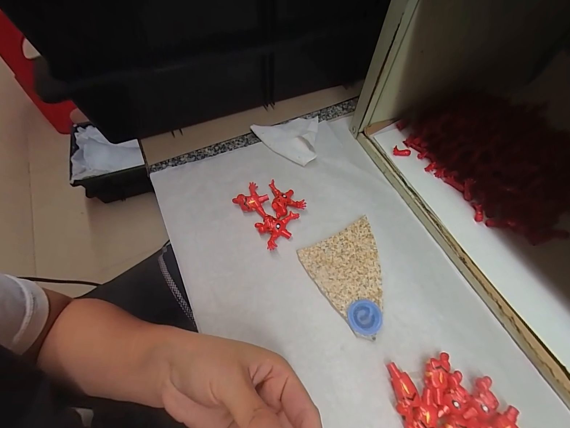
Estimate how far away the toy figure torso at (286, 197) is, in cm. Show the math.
Edge pixels: (271, 179), (286, 216)
Real size: about 4.4 cm
Size in the image = sqrt((286 - 271)^2 + (216 - 179)^2) = 40 px
Focal length: about 260 px
Distance from the camera = focal length * real size / size in the image = 260 * 4.4 / 40 = 28.6 cm
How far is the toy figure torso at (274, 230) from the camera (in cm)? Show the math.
Edge pixels: (298, 213), (267, 249)
Real size: about 5.0 cm
Size in the image = sqrt((298 - 267)^2 + (249 - 213)^2) = 48 px
Distance from the camera = focal length * real size / size in the image = 260 * 5.0 / 48 = 27.1 cm
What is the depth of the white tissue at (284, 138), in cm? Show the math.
Edge pixels: (250, 128), (318, 128)
Real size: about 8.7 cm
Size in the image = 318 - 250 = 68 px
Distance from the camera = focal length * real size / size in the image = 260 * 8.7 / 68 = 33.3 cm
